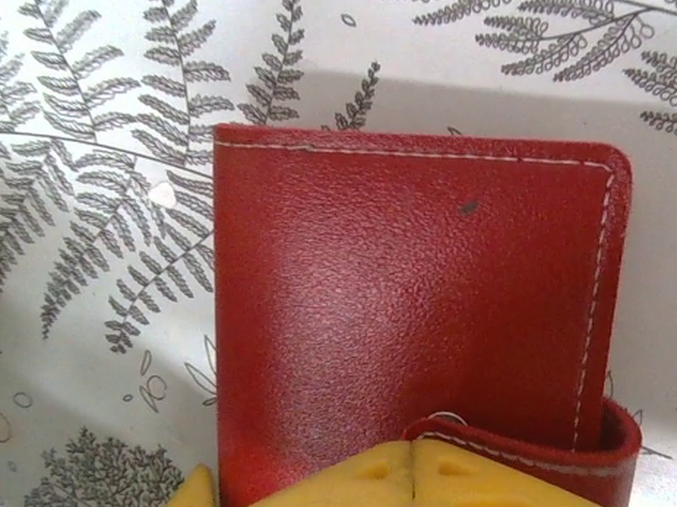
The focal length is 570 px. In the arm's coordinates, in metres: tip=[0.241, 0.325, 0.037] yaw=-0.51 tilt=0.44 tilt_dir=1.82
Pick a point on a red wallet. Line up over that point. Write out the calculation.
Red wallet: pixel (415, 284)
Spot straight below the gripper: (447, 409)
Gap right in the image ≈ -0.001 m
Gap up in the image ≈ 0.030 m
Image right, in the arm's axes = (cos(yaw), sin(yaw)) = (cos(-0.51), sin(-0.51)) = (0.873, -0.488)
Image up, in the arm's axes = (-sin(yaw), cos(yaw)) = (0.488, 0.873)
Move = gap right * image right + gap up * image up = -0.001 * (0.873, -0.488) + 0.030 * (0.488, 0.873) = (0.014, 0.027) m
Target = tip + move = (0.241, 0.325) + (0.014, 0.027) = (0.255, 0.352) m
Length of the move = sqrt(0.014^2 + 0.027^2) = 0.030 m
Lined up already (within 0.02 m)? 0.030 >= 0.02, so no
